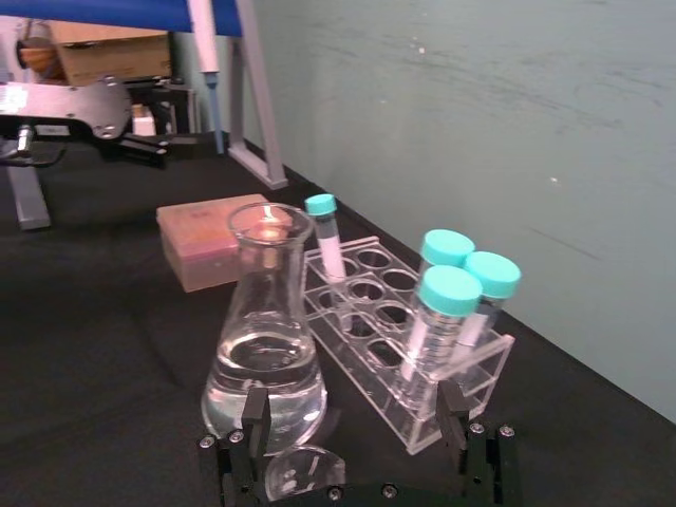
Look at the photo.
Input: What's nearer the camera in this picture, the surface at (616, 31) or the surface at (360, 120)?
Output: the surface at (616, 31)
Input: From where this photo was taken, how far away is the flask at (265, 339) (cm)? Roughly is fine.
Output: 24 centimeters
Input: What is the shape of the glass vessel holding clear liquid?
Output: It has a conical body that is wide at the base and narrows towards the neck.
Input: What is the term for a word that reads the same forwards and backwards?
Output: A palindrome
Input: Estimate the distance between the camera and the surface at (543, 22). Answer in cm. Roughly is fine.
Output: 57 centimeters
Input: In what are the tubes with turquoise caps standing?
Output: In a clear rack
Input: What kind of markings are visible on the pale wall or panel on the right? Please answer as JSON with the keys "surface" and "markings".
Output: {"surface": "pale wall or panel", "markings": "scuffs and small light spots"}
